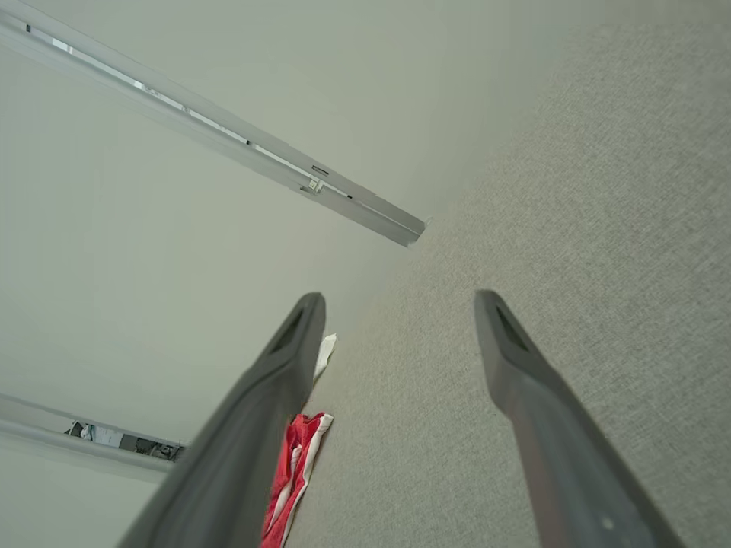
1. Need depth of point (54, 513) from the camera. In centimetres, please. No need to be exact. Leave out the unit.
106
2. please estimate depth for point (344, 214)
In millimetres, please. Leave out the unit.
809
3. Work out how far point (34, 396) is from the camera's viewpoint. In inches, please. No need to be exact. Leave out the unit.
45
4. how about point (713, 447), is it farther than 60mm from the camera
yep
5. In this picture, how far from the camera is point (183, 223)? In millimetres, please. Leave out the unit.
827
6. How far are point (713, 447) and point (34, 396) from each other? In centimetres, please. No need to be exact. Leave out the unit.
155
